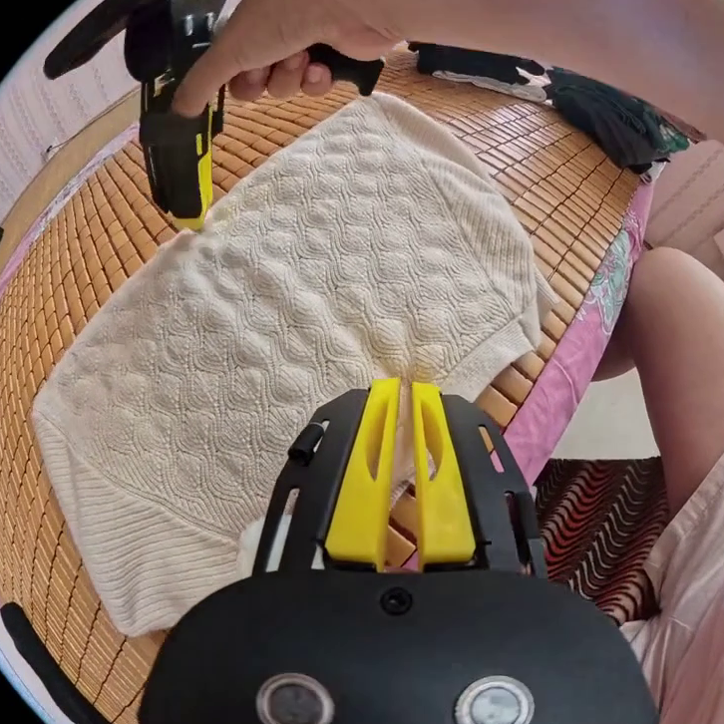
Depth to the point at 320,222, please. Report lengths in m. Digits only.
0.215
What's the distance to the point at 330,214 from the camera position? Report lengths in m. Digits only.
0.217
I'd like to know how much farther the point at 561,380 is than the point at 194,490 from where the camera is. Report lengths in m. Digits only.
0.040
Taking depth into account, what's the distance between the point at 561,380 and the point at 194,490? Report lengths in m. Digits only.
0.311
